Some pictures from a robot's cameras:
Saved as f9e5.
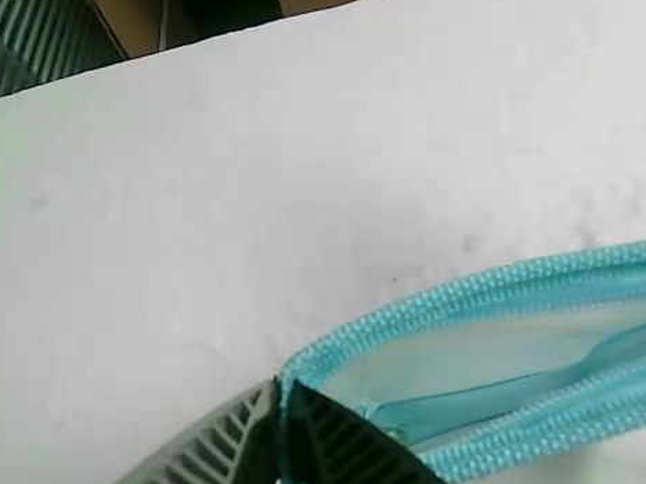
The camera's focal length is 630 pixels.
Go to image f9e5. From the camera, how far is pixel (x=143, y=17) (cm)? 145.3
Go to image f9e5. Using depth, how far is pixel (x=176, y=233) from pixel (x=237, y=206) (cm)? 4.6
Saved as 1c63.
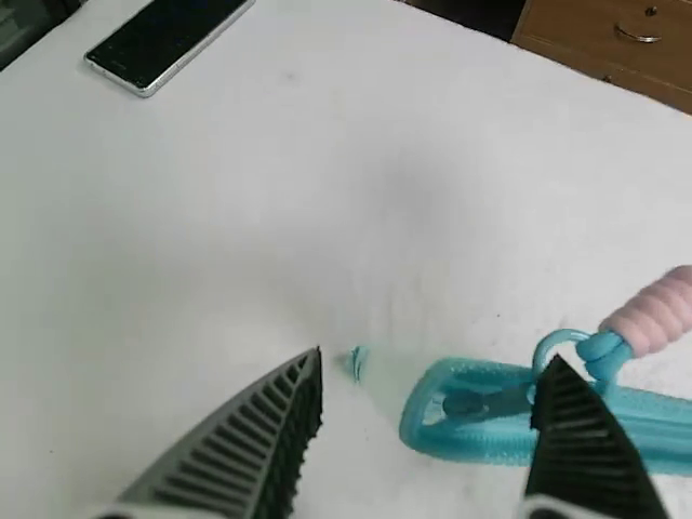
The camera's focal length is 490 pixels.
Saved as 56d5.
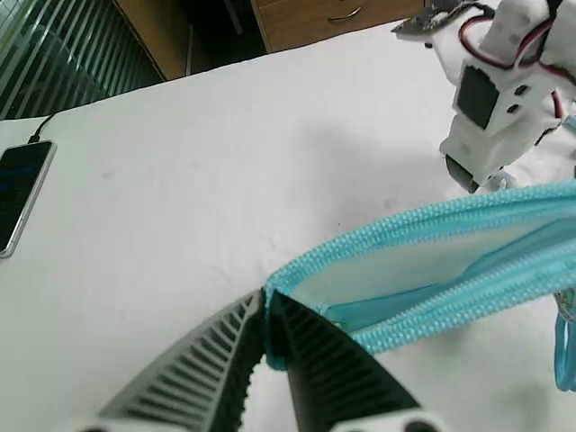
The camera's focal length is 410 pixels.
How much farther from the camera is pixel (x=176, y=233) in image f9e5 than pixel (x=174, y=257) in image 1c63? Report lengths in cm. 9.1
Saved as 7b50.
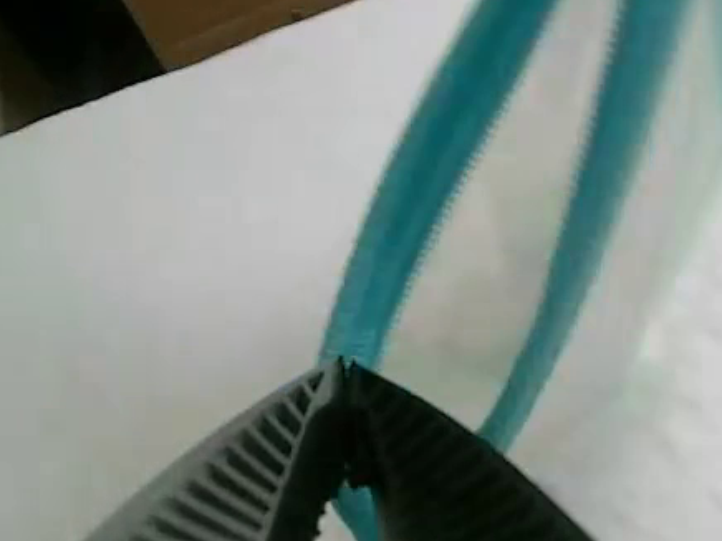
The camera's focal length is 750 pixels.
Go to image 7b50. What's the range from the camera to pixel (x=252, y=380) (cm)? 33.9
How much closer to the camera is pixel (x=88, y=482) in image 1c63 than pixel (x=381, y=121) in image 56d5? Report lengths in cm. 13.3
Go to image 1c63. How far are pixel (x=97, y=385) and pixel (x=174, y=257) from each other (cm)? 9.4
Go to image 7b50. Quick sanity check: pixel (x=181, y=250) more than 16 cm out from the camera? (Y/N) Y
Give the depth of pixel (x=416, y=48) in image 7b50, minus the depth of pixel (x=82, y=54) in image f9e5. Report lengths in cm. -83.1
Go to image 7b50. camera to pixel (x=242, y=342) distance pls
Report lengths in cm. 34.7
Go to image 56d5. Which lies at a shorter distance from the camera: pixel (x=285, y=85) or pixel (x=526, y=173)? pixel (x=526, y=173)
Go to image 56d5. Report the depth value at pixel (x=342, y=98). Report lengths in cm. 45.5
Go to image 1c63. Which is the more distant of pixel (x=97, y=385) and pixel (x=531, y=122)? pixel (x=531, y=122)
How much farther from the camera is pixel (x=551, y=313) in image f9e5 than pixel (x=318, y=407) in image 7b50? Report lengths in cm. 4.2
